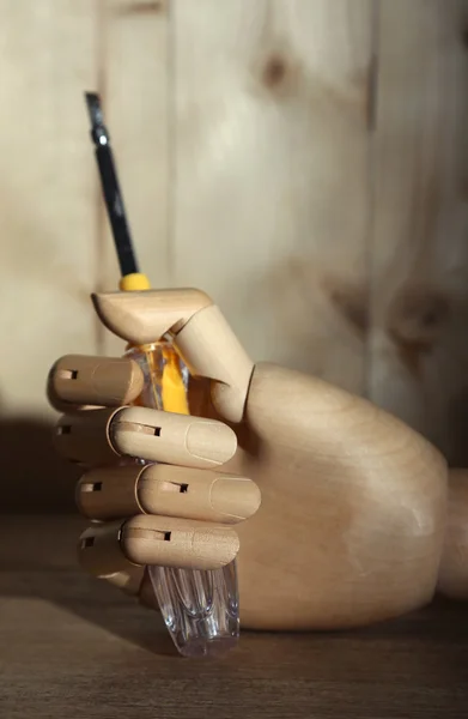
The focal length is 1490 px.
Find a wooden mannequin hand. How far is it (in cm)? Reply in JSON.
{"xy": [298, 466], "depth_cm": 49.8}
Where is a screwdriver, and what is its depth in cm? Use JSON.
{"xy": [166, 390], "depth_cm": 50.6}
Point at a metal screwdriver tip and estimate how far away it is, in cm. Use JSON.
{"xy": [96, 119], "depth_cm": 53.1}
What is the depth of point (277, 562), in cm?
50.6
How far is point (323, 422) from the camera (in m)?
0.494
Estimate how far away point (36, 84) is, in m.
0.654
